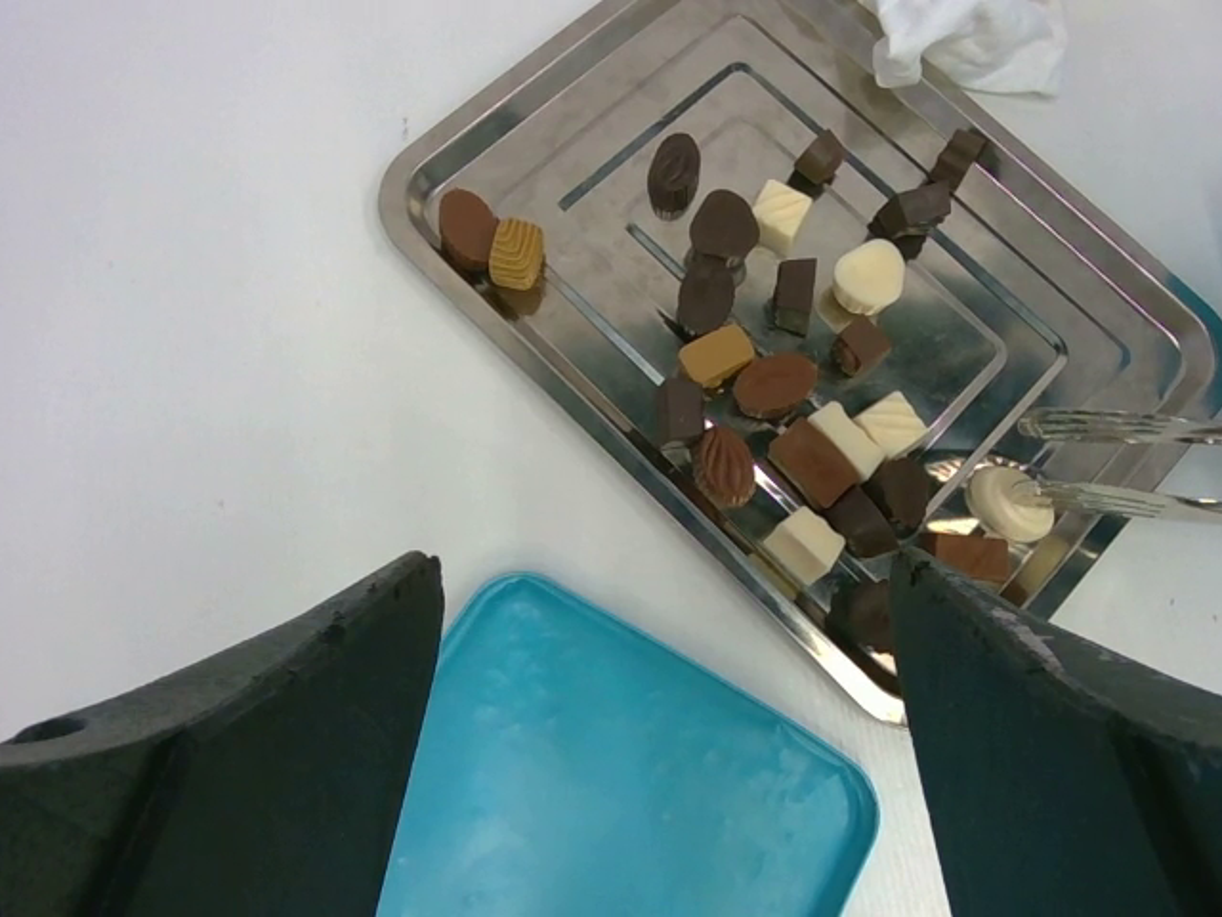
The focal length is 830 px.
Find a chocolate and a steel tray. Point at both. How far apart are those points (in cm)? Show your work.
Chocolate: pixel (674, 167), depth ≈ 38.2 cm
Steel tray: pixel (1045, 316), depth ≈ 39.4 cm
Gap in the image plane ≈ 19.0 cm
Depth gap = 39.4 - 38.2 = 1.2 cm
Distance = sqrt(gap in the image plane^2 + depth gap^2) = sqrt(19.0^2 + 1.2^2) = 19.0 cm
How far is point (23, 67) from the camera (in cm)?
38.3
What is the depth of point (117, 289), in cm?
36.1
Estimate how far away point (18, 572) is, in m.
0.328
